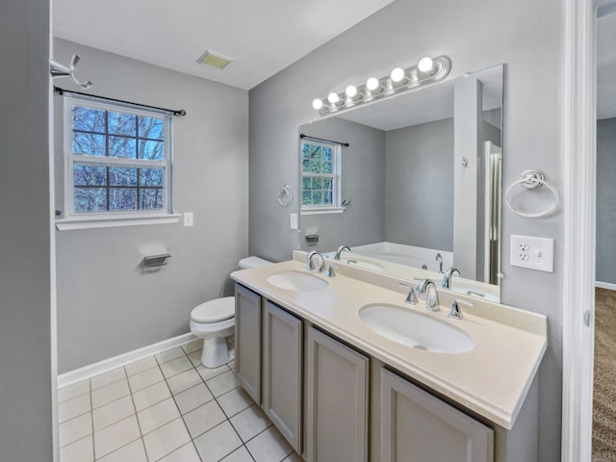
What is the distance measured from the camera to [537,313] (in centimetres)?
110

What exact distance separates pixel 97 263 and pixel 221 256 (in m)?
1.00

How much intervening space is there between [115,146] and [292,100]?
1488 mm

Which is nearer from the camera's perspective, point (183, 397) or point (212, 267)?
point (183, 397)

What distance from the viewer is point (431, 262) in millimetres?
1484

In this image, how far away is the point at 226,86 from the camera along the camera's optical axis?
106 inches

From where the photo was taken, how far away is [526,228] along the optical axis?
1128 mm

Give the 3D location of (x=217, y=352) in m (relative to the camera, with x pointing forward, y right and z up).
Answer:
(2.27, -0.76, -1.02)

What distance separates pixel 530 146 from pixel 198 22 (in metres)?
2.02

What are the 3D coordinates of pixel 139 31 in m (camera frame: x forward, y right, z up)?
(1.84, -1.15, 1.36)

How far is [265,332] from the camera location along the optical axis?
5.20 feet

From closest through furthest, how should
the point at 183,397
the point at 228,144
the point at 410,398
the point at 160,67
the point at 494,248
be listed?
the point at 410,398, the point at 494,248, the point at 183,397, the point at 160,67, the point at 228,144

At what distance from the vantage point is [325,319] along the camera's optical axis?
120 cm

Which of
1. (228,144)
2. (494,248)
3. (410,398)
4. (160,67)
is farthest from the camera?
(228,144)

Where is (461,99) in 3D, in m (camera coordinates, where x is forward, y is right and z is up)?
(1.32, 0.75, 0.64)

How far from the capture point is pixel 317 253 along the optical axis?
2033mm

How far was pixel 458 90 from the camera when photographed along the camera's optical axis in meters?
1.32

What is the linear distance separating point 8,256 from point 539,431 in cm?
178

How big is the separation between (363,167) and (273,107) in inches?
47.0

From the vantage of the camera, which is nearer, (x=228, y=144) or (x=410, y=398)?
(x=410, y=398)

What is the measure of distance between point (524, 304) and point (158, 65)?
299cm

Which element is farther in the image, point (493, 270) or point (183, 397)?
point (183, 397)

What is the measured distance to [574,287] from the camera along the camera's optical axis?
1.01 meters
